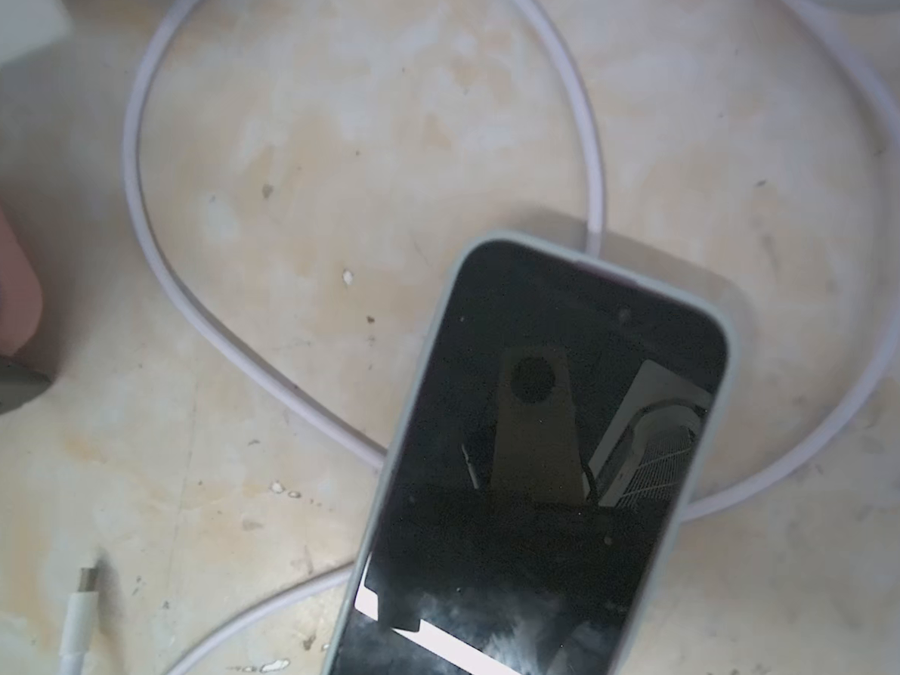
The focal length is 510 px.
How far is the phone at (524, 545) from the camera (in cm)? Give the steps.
Real size ~ 7.4 cm
Edges: (377, 495), (646, 588)
Size in pixels = sqrt((646 - 377)**2 + (588 - 495)**2) = 285 px
Distance from the camera = focal length * real size / size in pixels = 510 * 7.4 / 285 = 13.2 cm
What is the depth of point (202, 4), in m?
0.16
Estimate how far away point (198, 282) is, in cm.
16.1
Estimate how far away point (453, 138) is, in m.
0.15
